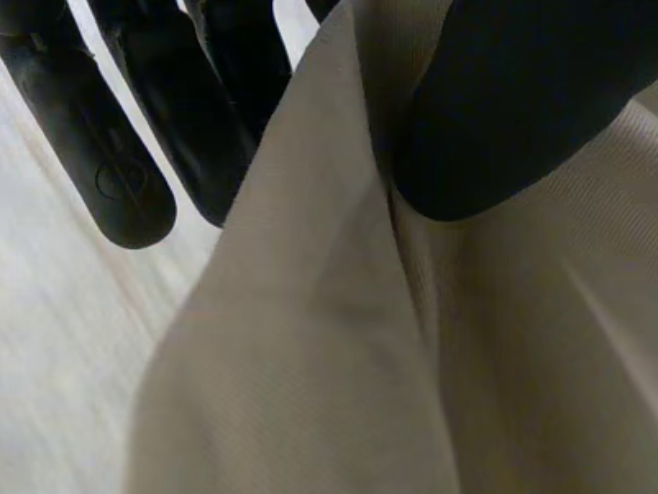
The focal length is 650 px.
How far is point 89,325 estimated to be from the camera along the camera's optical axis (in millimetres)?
653

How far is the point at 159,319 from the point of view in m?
0.676

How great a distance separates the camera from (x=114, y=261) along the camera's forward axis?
27.21 inches

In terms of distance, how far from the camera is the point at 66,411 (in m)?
0.609

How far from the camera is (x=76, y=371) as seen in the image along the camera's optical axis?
0.628 meters

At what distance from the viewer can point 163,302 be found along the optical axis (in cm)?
68.5

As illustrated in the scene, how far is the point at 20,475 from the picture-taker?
0.575 meters

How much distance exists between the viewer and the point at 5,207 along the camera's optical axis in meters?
0.686

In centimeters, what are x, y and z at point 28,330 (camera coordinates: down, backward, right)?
(8.4, -63.4, -30.0)

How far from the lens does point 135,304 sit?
67.5 centimetres
